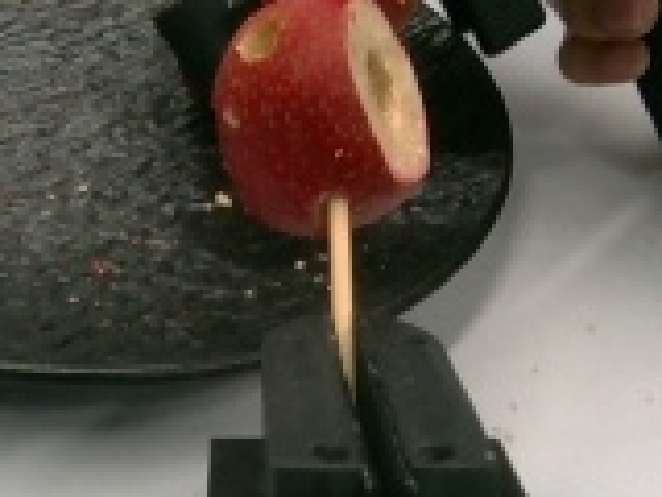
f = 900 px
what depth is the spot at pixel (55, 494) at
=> 6.5 inches
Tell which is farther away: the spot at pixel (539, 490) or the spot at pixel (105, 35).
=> The spot at pixel (105, 35)
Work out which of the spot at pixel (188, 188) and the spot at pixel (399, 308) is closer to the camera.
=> The spot at pixel (399, 308)
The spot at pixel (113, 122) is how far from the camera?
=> 9.5 inches
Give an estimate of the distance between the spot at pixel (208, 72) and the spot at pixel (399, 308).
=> 3.3 inches
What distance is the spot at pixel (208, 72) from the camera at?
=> 9.1 inches
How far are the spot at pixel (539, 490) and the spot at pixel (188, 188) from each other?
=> 4.3 inches
